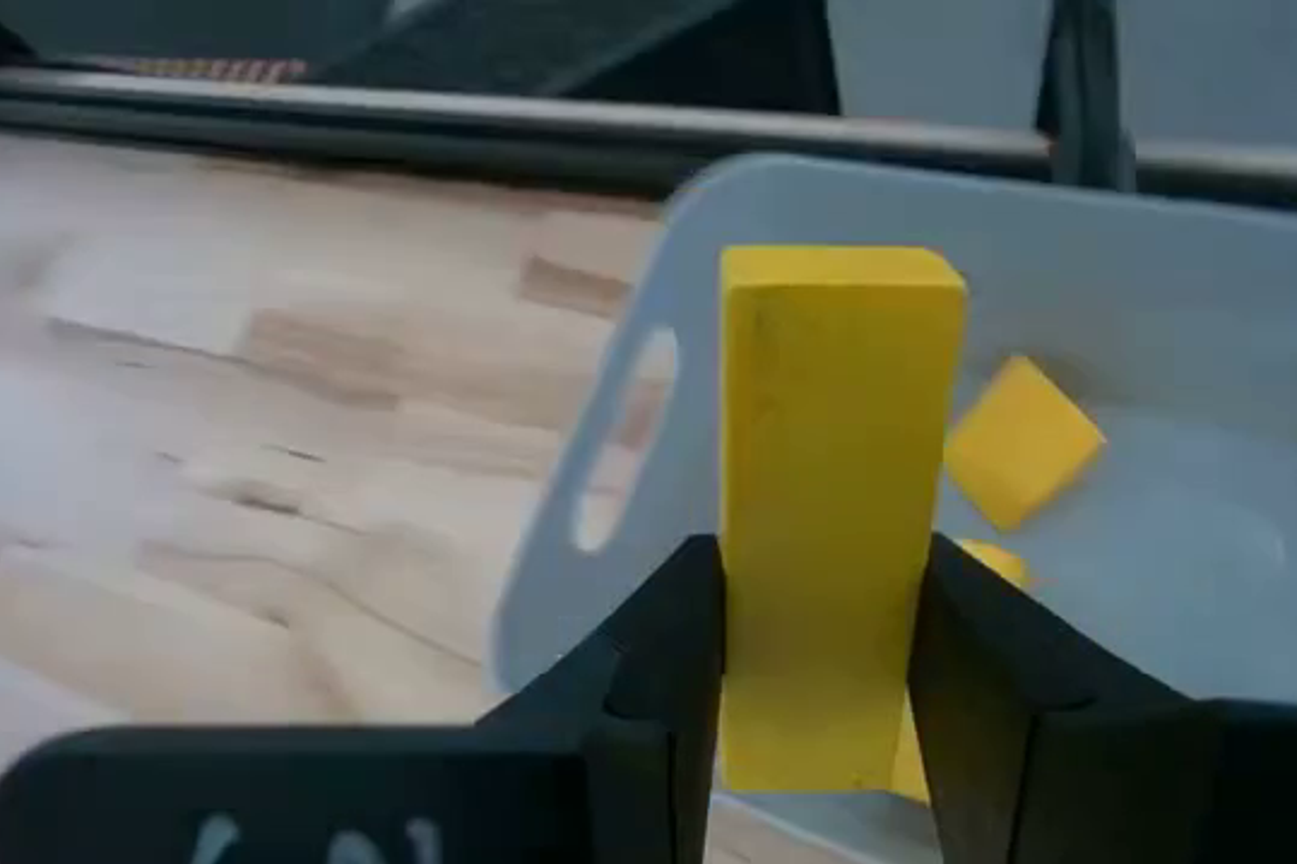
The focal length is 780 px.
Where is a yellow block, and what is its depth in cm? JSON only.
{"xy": [843, 314], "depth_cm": 8.0}
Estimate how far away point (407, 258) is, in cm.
31.4
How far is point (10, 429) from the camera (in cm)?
33.0
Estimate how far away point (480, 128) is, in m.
0.313
